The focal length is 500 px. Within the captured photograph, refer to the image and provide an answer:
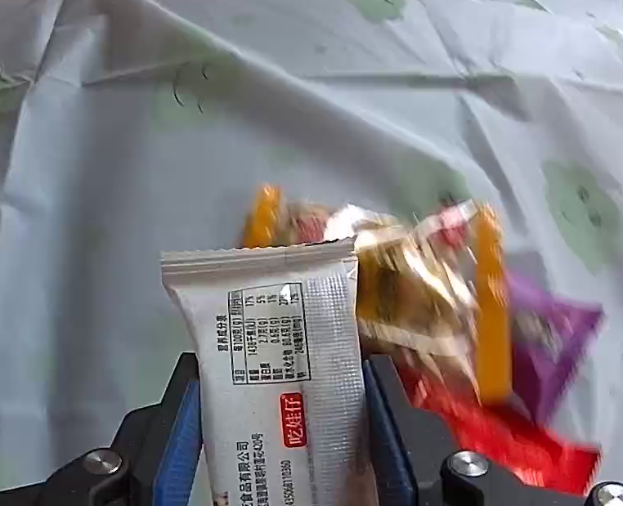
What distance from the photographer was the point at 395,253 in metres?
0.186

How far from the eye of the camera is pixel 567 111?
0.908ft

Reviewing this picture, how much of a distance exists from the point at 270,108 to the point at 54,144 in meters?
0.108

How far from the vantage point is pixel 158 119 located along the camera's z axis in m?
0.231

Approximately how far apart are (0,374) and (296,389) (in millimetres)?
132

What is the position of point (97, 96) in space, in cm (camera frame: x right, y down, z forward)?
(-11.0, -8.1, 23.6)

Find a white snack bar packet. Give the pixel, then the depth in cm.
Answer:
(282, 399), 11.1 cm

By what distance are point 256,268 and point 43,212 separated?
0.427 ft

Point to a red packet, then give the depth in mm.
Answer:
[507, 438], 173 mm

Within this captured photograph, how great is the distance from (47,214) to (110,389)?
0.087 metres

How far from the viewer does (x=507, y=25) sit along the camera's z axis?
12.33 inches

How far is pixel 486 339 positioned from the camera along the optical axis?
17.3 cm

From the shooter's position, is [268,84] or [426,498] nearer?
[426,498]

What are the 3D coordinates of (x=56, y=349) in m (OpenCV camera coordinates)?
(-0.100, 0.039, 0.179)

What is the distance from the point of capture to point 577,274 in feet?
0.750

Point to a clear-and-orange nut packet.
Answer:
(426,293)

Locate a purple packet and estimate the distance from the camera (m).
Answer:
(549, 340), 0.177 m

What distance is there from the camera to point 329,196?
226mm

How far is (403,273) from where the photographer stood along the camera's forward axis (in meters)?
0.181

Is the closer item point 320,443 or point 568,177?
point 320,443

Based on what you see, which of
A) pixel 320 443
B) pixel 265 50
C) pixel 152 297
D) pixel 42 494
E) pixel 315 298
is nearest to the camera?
pixel 42 494
